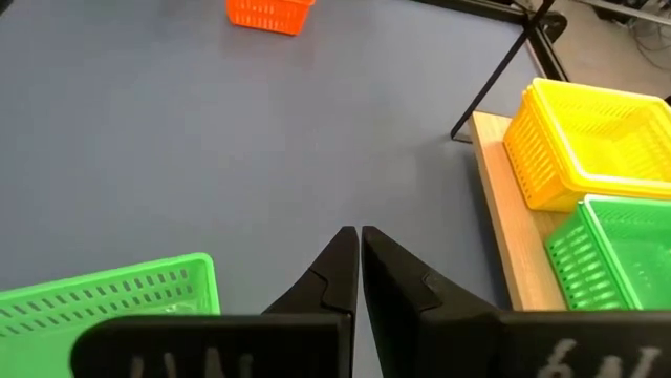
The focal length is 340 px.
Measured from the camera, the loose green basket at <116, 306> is 228 mm away.
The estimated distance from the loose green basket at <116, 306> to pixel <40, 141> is 180 mm.
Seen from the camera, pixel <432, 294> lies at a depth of 65 mm.
